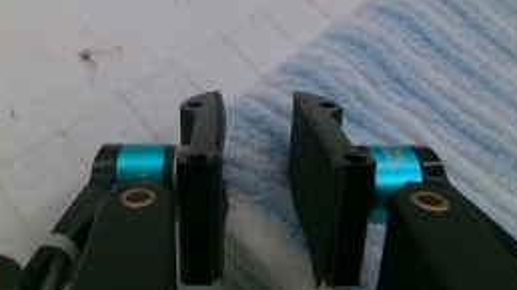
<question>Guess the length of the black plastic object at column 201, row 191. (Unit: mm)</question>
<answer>46 mm</answer>
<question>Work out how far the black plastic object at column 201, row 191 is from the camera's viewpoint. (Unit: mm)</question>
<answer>87 mm</answer>
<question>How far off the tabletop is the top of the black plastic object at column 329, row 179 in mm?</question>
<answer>34 mm</answer>
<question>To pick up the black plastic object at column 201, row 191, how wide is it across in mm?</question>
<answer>10 mm</answer>
